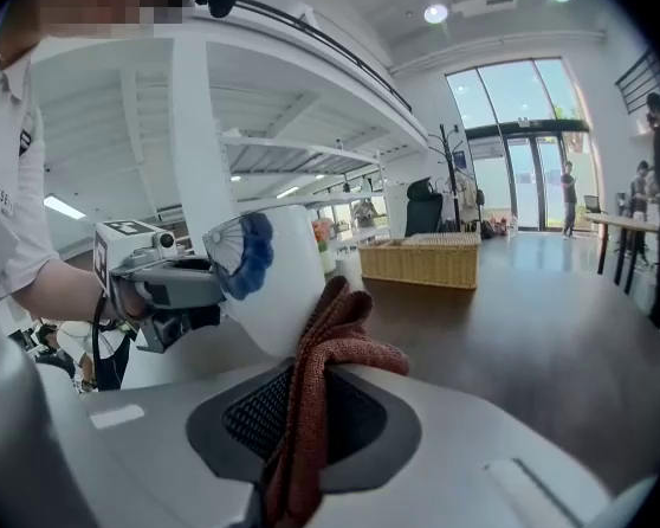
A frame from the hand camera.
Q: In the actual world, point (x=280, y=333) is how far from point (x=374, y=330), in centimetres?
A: roughly 21 cm
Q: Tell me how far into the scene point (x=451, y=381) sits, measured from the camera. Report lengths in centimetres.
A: roughly 16 cm
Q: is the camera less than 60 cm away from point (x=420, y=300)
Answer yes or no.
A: yes
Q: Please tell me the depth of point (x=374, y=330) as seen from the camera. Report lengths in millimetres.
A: roughly 285 mm
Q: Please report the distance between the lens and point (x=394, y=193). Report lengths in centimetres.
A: roughly 442 cm
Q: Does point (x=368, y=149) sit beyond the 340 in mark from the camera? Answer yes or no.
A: no
